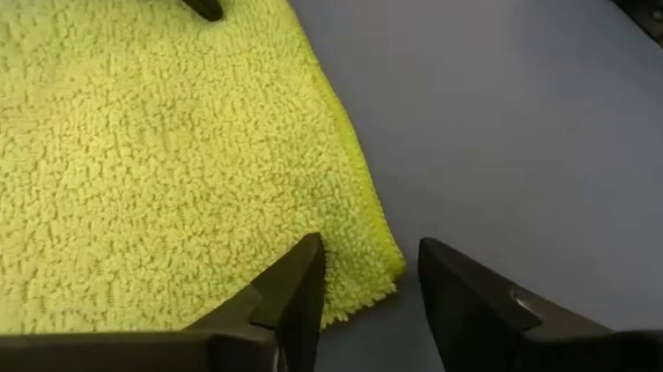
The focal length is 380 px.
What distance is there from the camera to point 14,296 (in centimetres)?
9.8

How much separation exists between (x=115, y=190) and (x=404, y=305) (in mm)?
92

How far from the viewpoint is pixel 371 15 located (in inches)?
5.42

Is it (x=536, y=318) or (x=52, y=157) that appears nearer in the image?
(x=536, y=318)

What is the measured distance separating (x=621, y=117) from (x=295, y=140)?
0.369ft

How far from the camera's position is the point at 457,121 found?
0.414ft

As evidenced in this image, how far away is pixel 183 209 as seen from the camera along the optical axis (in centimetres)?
10.8

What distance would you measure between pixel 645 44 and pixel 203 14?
0.16m

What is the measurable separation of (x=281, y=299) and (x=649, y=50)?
0.16 m

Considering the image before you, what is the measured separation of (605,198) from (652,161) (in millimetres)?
22

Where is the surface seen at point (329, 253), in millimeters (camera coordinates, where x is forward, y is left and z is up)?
(107, 1, -19)

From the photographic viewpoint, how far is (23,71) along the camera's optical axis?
12.3 cm

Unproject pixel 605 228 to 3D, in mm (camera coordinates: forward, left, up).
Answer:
(116, -87, -13)

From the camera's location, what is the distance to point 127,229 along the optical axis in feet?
0.35

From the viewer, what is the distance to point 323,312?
4.26 inches

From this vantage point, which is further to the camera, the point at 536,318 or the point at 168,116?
the point at 168,116

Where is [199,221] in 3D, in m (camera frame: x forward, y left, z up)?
(0.107, 0.038, -0.010)

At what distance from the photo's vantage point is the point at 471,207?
0.12 meters

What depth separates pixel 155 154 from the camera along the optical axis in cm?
11.2

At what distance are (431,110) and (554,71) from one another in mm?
49
